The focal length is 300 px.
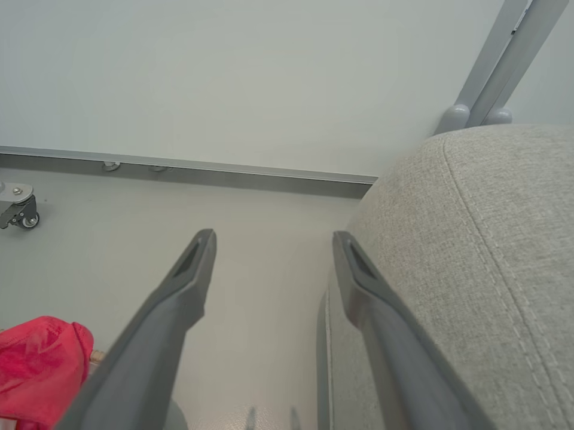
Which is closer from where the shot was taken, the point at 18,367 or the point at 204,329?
the point at 18,367

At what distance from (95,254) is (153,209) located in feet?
0.440

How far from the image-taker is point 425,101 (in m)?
0.474

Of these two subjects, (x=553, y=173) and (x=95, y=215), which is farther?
(x=95, y=215)

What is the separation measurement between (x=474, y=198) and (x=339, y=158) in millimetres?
387

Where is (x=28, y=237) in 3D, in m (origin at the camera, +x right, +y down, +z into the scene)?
(-0.483, 0.044, 0.501)

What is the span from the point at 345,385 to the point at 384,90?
41.3cm

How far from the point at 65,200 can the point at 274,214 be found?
17.27 inches

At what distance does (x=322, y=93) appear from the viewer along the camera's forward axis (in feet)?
1.535

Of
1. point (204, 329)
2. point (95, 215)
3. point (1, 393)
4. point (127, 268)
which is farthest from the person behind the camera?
point (95, 215)

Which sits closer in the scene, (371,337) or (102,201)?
(371,337)

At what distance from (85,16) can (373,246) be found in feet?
1.621

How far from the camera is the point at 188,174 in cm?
65.4

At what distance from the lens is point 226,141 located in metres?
0.535

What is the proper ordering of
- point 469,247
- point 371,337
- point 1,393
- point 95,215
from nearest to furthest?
point 371,337 → point 469,247 → point 1,393 → point 95,215

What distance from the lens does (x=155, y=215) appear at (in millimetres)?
564

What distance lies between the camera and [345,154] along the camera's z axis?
0.551 metres

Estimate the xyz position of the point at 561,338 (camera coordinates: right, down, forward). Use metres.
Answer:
(0.110, 0.050, 0.121)

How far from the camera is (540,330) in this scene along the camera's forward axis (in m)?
0.127

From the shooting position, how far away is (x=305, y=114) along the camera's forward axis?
1.621 ft

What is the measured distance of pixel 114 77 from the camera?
0.447 m

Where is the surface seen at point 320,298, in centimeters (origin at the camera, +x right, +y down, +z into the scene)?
(5.4, 13.5, 48.1)

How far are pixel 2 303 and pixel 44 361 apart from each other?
304 mm
